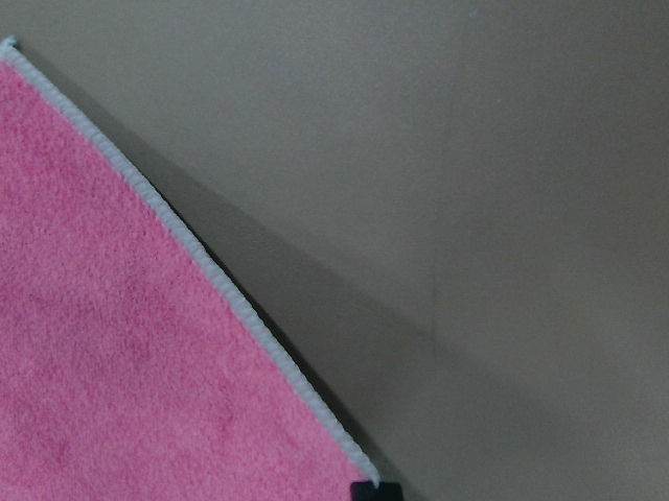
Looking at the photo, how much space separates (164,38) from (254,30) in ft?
0.125

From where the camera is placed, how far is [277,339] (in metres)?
0.194

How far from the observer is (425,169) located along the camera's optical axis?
0.587 feet

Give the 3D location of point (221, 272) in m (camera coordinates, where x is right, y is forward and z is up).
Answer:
(-0.045, 0.190, -0.010)

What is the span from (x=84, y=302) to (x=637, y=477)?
224 millimetres

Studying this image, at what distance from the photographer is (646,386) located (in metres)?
0.170

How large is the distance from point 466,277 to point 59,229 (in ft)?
0.551

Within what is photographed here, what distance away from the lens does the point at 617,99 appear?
166 millimetres

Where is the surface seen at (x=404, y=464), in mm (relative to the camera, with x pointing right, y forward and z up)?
(27, 188, -84)

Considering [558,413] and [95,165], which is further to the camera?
[95,165]

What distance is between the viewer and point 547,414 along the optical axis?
0.177 m

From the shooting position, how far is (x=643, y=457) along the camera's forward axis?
0.564ft

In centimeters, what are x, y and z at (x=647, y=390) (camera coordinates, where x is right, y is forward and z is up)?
(11.1, 17.0, -5.0)

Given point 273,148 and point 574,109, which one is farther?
point 273,148

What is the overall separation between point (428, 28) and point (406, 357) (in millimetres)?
123

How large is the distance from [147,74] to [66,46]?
0.040 m

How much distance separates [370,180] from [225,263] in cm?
6.8

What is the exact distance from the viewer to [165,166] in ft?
0.649

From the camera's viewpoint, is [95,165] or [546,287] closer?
[546,287]

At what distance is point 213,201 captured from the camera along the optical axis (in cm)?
19.5

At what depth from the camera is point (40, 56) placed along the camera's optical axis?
205 mm
